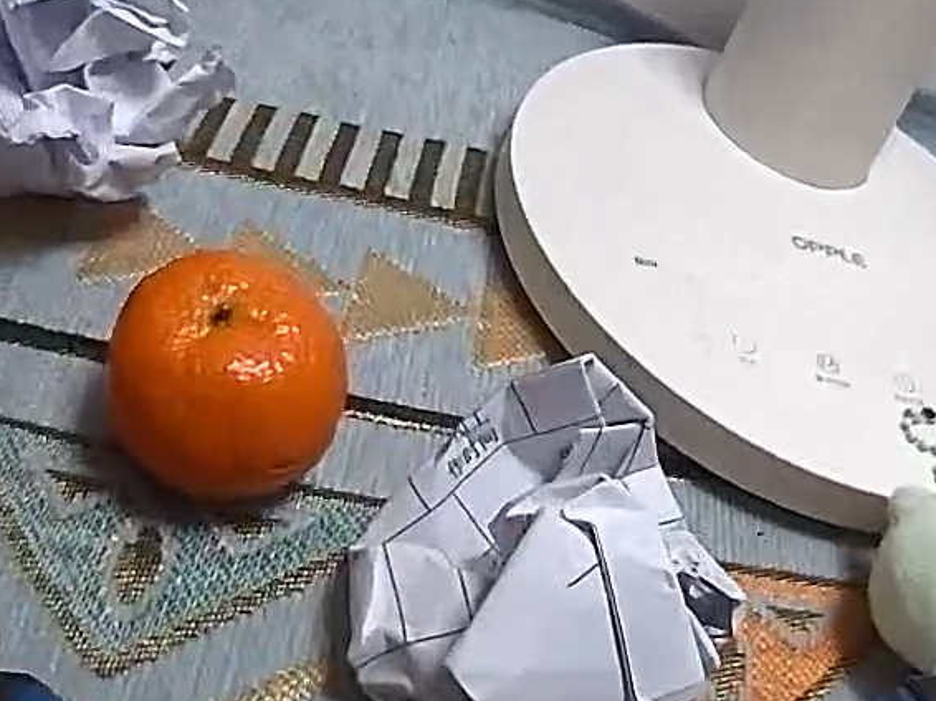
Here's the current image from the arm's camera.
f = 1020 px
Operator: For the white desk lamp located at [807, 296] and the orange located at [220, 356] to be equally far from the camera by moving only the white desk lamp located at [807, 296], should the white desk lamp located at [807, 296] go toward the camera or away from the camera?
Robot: Toward the camera.
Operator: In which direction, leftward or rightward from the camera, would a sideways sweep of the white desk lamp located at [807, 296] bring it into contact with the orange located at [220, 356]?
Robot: Leftward.
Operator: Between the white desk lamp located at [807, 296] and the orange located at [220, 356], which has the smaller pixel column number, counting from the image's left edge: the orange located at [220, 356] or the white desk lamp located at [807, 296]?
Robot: The orange.
